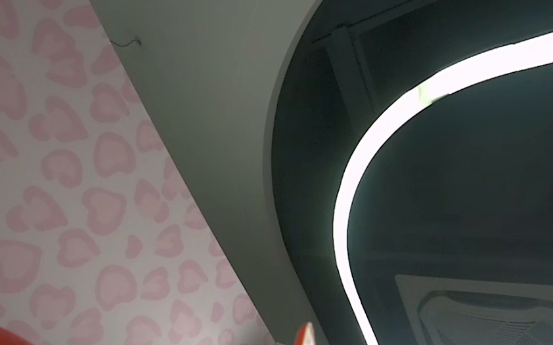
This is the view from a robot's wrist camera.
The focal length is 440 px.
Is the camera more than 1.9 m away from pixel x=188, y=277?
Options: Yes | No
No
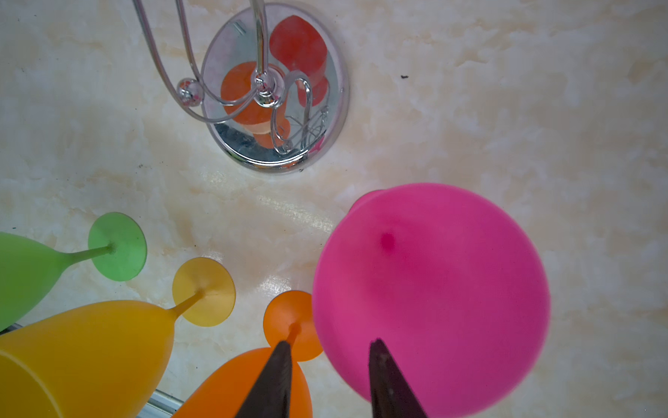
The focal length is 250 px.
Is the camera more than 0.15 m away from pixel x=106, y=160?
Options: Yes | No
Yes
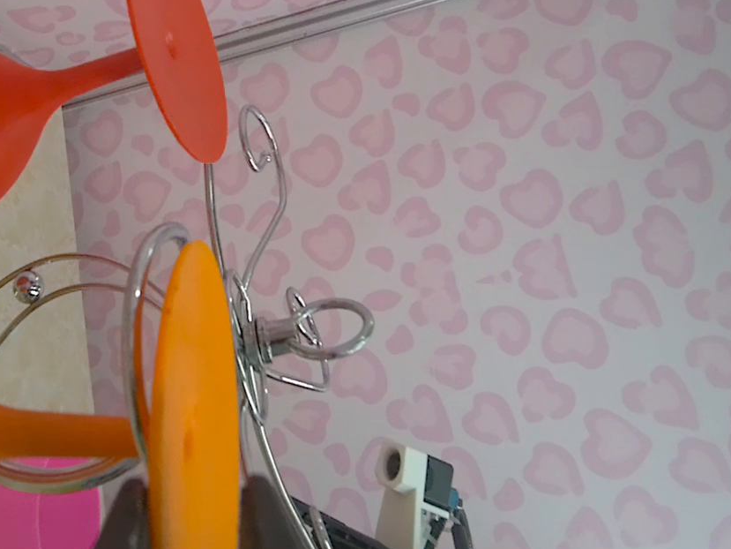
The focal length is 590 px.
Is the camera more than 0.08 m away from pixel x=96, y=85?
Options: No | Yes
Yes
